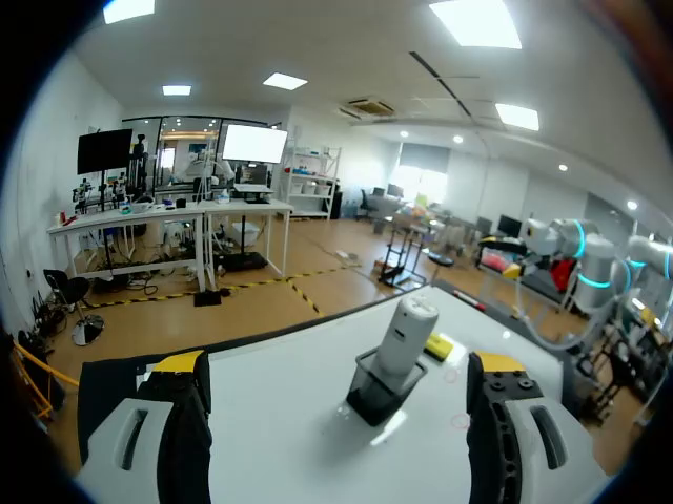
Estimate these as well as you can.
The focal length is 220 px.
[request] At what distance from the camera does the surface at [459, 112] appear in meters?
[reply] 2.7 metres
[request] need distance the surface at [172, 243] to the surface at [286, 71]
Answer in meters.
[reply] 2.9 metres
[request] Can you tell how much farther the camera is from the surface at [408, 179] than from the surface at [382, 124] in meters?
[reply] 1.0 metres
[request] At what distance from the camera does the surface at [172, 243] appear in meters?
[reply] 2.4 metres
